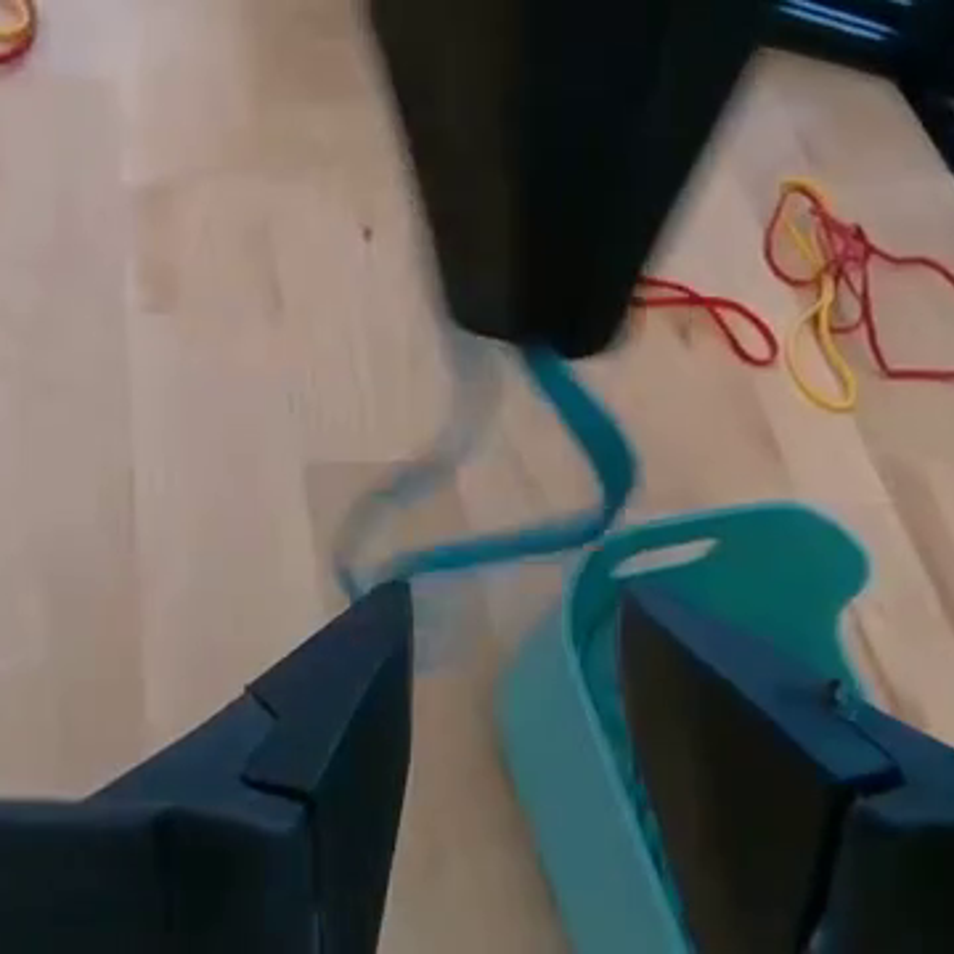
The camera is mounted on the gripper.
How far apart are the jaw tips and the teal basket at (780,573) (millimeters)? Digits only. 156
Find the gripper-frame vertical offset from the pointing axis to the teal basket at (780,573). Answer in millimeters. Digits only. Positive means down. 50
